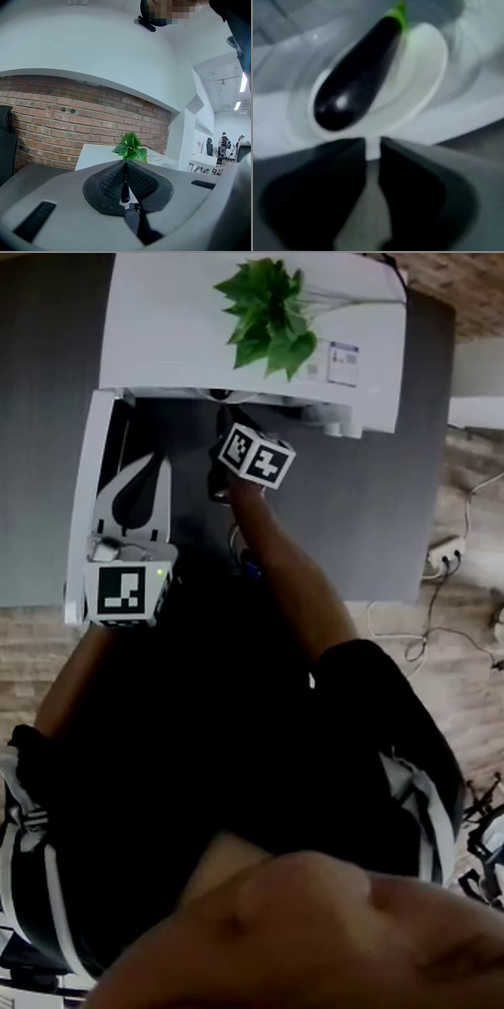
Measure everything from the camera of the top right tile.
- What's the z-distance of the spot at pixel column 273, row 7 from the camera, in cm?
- 22.7 centimetres.
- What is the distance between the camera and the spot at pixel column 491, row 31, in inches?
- 3.9 inches.
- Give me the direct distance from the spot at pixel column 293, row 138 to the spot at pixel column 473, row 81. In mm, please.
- 185 millimetres.
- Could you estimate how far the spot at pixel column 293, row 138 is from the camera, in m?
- 0.187 metres.
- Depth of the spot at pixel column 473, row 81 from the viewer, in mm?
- 110 millimetres.
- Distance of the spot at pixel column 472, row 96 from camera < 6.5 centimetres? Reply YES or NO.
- NO.
